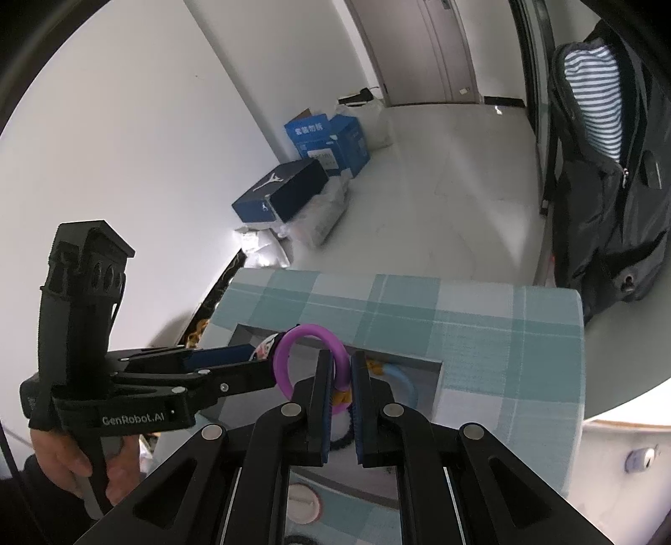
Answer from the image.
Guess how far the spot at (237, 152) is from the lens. 101.5 cm
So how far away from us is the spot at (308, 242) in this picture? 98.4 cm
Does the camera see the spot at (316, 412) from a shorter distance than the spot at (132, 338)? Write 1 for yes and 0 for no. 1
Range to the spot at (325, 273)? 30.9 cm
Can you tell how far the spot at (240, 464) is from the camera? 6.0 cm
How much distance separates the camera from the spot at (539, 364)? 15.5 cm
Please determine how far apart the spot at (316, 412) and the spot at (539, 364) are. 19.4 cm
